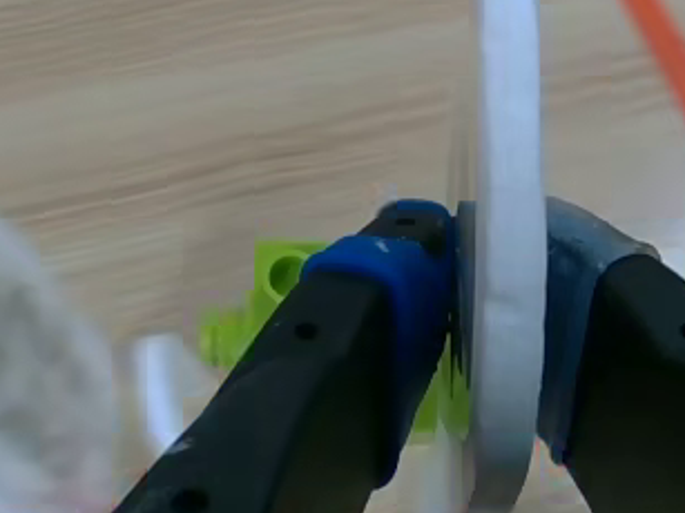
How far apart are the surface at (143, 398) and the white oval leaf card at (498, 186) in real space, point to point? I need it in cm. No need to be exact.
=> Just about 27 cm.
Quick one: depth of the surface at (411, 295)? I need it in cm. No need to be exact.
=> It's roughly 14 cm from the lens.
For this image, is the surface at (99, 114) less than 30 cm away from the camera?
=> No
Which sits closer to the camera, the surface at (143, 398) or the white oval leaf card at (498, 186), in this frame?
=> Pretty sure it's the white oval leaf card at (498, 186).
is the surface at (512, 369) behind the surface at (375, 458) depth-wise
=> No
How far is the surface at (512, 369) from the surface at (375, 458)? I need it in cm. No need to be exact.
=> ~3 cm
How far off is the surface at (411, 295) from the surface at (371, 398)? I need it in cm. No need to be exact.
=> It's about 2 cm.
